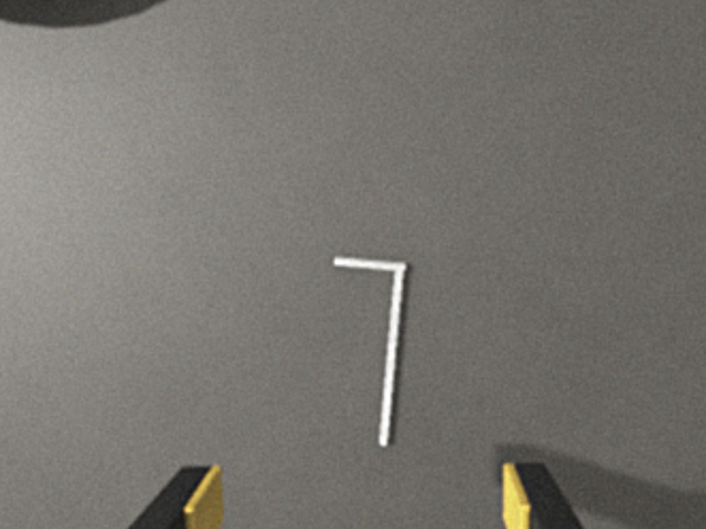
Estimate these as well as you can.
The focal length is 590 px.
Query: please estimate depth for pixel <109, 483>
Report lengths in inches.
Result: 9.0
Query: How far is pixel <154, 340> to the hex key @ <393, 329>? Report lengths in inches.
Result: 3.5
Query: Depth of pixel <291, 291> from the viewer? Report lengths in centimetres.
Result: 21.7
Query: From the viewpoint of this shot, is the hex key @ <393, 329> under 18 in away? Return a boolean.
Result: true
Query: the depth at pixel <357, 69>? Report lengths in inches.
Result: 8.1
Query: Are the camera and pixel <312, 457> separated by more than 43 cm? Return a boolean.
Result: false
